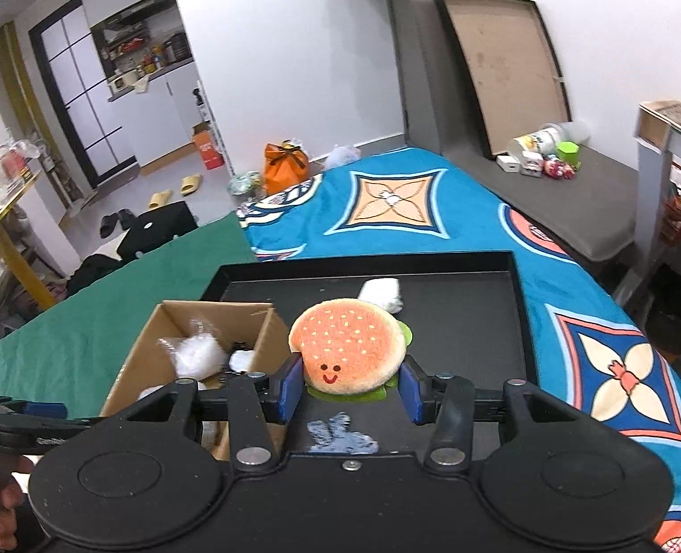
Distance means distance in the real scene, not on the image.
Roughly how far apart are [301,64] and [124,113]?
5.364 feet

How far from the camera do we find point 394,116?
5.001 feet

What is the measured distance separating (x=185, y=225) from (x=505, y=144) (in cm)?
110.4

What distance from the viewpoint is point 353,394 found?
0.118 m

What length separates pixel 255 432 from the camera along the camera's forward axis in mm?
64

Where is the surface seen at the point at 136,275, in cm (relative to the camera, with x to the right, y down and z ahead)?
(-38.7, -0.3, 54.4)

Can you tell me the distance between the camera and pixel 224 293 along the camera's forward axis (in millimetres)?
459

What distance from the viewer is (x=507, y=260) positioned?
1.167ft

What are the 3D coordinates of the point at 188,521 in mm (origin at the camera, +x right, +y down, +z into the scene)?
(-24, 37, 36)

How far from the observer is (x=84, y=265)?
3.438 ft

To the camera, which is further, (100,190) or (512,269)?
(100,190)

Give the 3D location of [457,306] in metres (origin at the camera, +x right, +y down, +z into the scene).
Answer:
(0.130, 0.033, 0.351)

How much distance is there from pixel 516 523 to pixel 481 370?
11.28 inches

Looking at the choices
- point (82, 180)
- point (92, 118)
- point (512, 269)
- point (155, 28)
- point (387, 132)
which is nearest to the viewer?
point (512, 269)

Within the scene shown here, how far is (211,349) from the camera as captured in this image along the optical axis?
0.315 metres

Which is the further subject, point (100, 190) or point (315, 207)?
point (100, 190)

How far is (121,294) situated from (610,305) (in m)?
0.756

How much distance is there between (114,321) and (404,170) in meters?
0.584

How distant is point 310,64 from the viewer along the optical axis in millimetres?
1228

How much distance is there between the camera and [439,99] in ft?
1.985

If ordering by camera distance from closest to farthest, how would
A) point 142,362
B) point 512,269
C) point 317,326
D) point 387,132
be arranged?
point 317,326 < point 142,362 < point 512,269 < point 387,132

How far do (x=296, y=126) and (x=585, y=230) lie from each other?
128.9 centimetres
